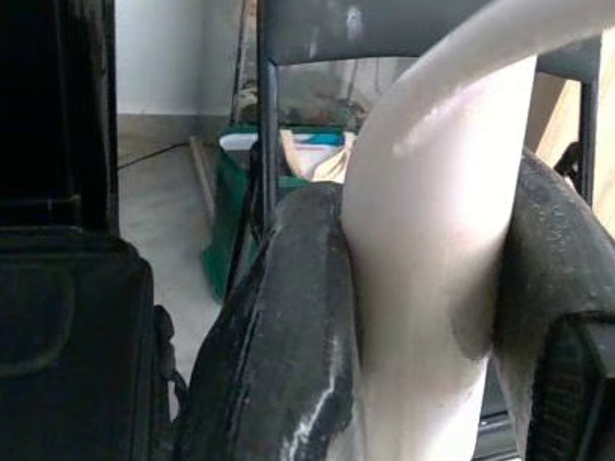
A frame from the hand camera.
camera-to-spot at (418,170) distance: 6.5 centimeters.
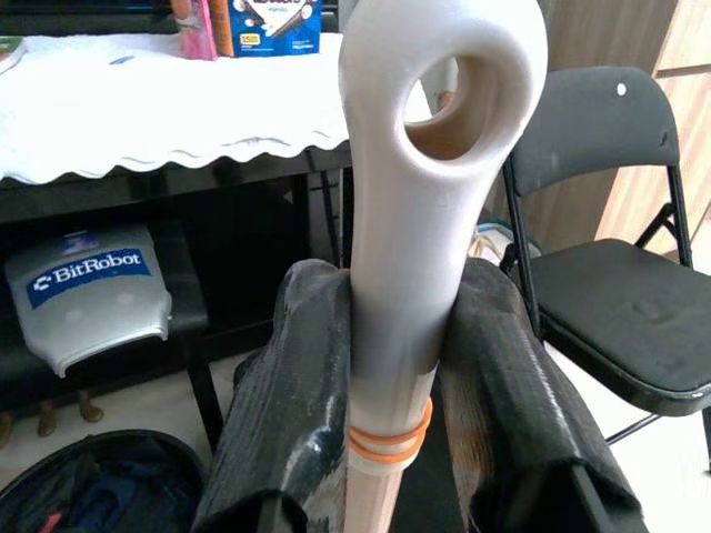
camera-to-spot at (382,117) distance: 6.2 centimeters.
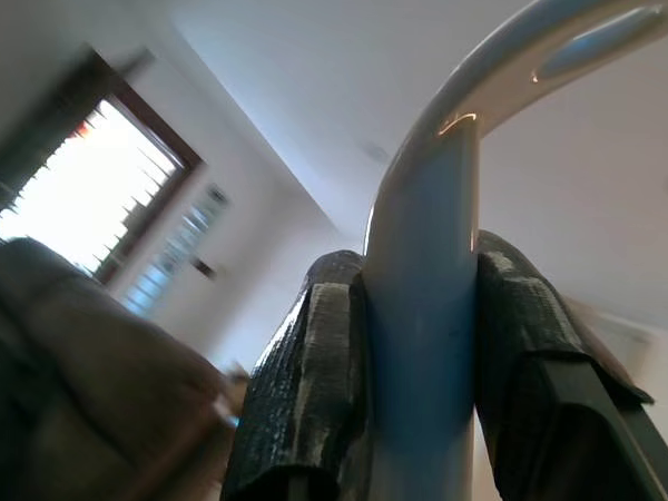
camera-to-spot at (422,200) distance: 7.5 centimeters.
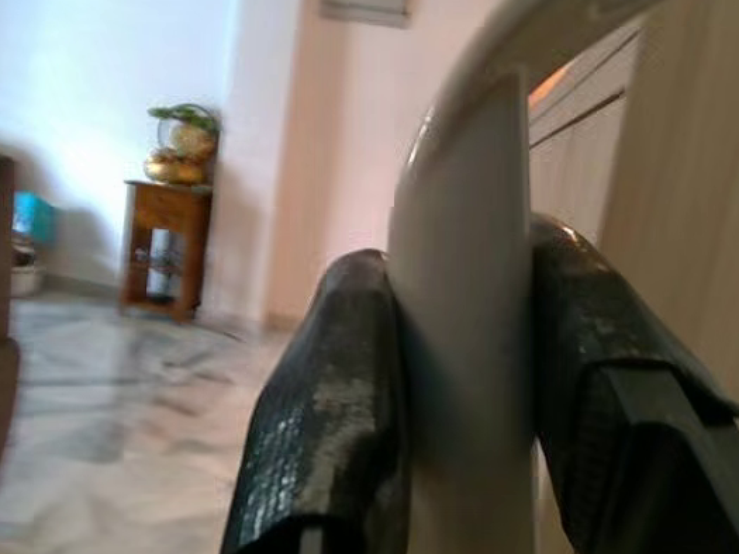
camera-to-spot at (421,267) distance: 7.2 centimeters.
